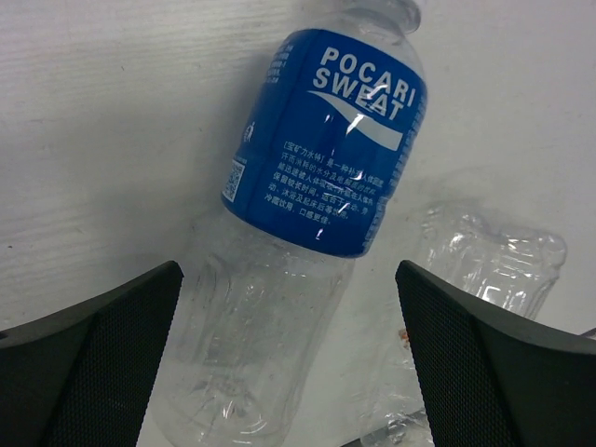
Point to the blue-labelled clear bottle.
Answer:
(318, 177)

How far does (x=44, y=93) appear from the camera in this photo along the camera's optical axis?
0.132 meters

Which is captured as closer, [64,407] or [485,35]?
[64,407]

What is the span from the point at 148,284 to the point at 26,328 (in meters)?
0.042

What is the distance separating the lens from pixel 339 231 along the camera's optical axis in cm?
12.5

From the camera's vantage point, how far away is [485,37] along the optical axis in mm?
192

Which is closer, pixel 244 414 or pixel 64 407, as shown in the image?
pixel 64 407

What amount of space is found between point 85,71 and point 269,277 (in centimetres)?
12.0

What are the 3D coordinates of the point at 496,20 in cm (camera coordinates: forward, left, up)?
(19.1, -10.2, 11.0)

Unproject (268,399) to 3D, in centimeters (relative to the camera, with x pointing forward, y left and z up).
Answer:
(21.6, 2.1, -10.4)

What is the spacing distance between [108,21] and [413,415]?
0.302 metres

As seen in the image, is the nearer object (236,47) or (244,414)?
(236,47)

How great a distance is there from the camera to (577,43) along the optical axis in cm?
21.6

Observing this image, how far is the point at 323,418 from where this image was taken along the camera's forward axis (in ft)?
0.781

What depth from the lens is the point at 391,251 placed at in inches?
8.43

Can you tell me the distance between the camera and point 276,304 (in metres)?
0.197

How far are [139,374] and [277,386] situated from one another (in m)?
0.120

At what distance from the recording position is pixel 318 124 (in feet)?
0.379
